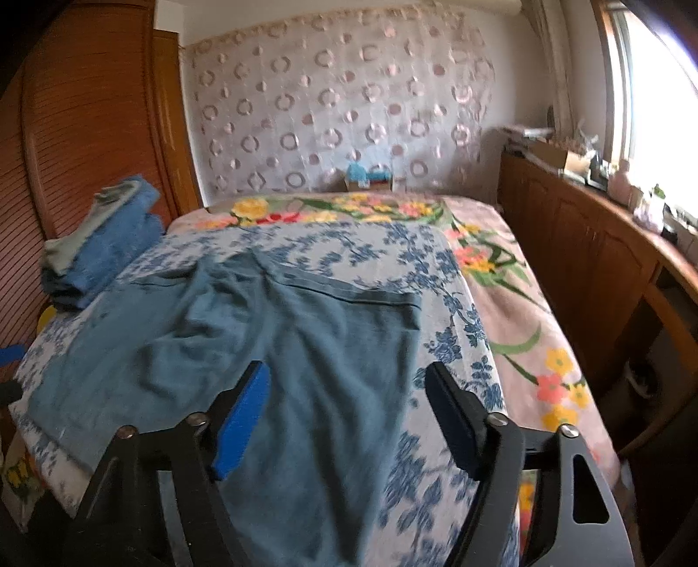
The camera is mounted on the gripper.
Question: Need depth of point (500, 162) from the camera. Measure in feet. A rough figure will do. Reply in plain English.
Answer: Close to 5 feet.

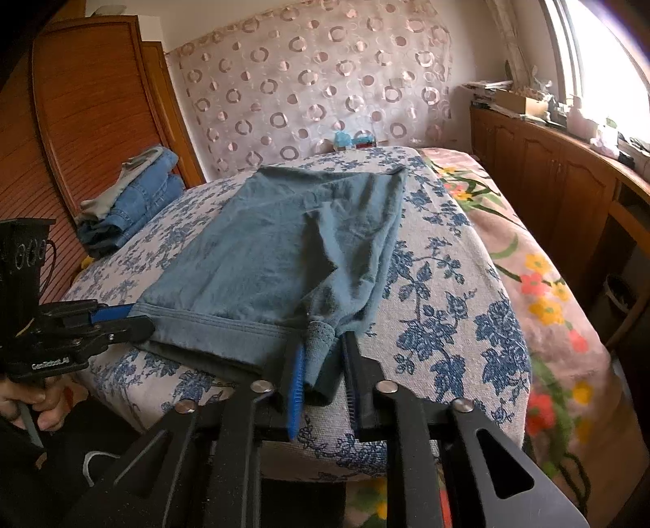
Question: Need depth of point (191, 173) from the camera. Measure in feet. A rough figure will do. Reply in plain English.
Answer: Close to 6 feet.

